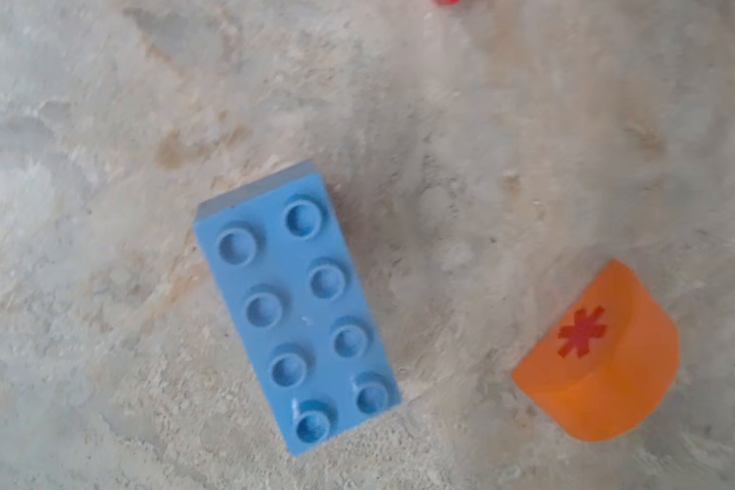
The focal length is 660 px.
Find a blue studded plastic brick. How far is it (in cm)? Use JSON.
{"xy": [273, 244], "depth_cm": 16.3}
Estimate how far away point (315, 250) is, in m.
0.166
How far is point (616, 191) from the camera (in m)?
0.278
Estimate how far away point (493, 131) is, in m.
0.259
